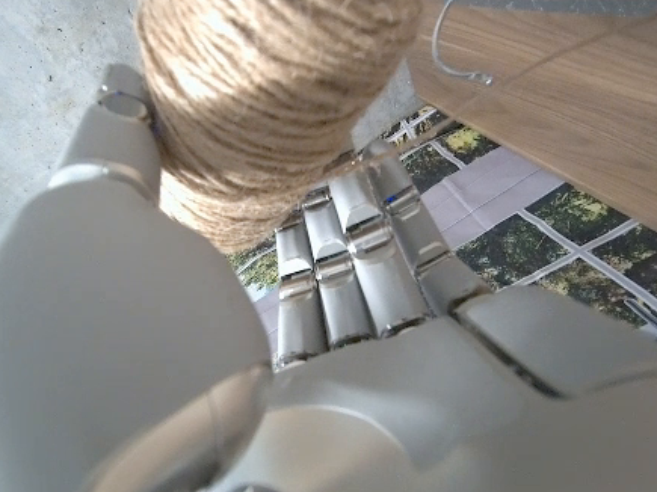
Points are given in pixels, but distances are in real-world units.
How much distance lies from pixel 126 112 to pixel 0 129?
0.94 meters

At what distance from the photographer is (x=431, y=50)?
0.77 m

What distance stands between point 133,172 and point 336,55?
5.0cm

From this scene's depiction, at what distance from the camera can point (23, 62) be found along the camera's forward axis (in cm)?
65.1

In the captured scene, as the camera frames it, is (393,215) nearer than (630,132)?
Yes

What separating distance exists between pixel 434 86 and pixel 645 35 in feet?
1.60

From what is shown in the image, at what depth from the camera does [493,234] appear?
604 mm

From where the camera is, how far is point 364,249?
0.12m

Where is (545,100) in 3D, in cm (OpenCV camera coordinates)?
(32.3, -20.1, 55.6)

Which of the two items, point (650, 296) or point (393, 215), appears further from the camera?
point (650, 296)

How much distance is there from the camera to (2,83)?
0.65 meters

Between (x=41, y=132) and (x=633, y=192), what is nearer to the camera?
(x=633, y=192)

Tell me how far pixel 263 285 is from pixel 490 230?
469 mm

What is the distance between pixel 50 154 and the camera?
744mm

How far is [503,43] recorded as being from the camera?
570mm

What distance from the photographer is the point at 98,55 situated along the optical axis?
692mm

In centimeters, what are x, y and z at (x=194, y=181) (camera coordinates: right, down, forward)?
(-4.0, -1.8, 9.7)

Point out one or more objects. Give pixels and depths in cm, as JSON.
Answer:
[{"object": "spool", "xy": [269, 83], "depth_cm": 7.7}]
